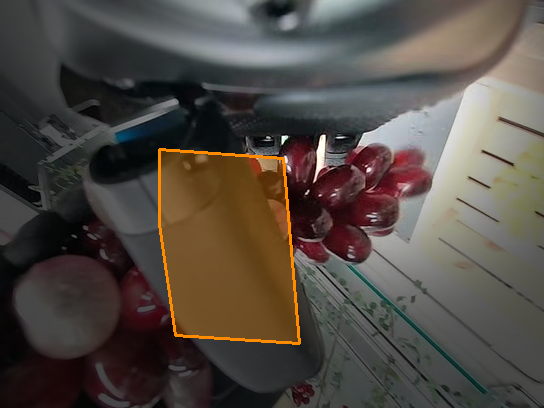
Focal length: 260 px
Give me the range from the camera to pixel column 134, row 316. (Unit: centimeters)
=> 8.4 cm
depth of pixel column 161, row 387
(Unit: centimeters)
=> 8.8 cm
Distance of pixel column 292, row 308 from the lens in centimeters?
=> 6.8 cm
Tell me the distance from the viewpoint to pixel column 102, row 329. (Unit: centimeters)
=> 8.1 cm
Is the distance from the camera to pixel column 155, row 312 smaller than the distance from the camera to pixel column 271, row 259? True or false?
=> false
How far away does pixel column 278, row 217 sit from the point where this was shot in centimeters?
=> 9.8 cm
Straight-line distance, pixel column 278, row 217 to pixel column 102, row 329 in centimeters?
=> 6.9 cm
